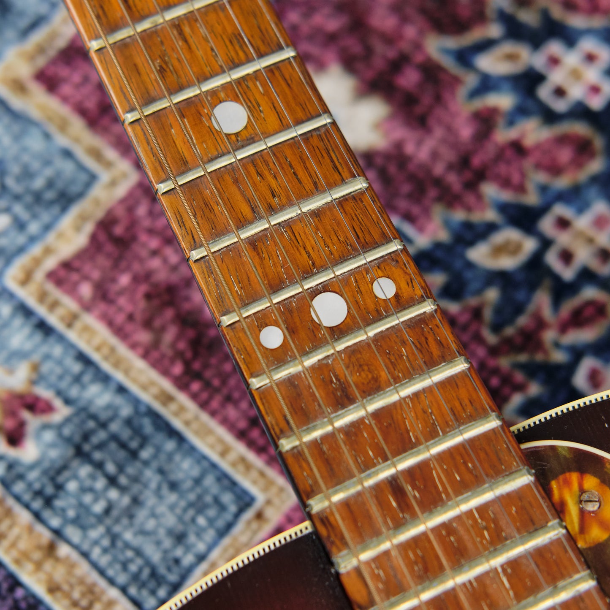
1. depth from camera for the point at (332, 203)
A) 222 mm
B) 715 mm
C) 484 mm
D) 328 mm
A)
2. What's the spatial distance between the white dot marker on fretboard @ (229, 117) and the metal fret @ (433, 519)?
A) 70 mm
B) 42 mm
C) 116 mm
C)
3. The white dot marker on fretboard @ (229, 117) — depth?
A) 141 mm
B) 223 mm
B)
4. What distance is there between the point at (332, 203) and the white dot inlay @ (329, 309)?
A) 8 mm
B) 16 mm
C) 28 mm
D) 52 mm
C)
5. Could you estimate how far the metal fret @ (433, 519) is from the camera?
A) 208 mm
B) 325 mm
A)
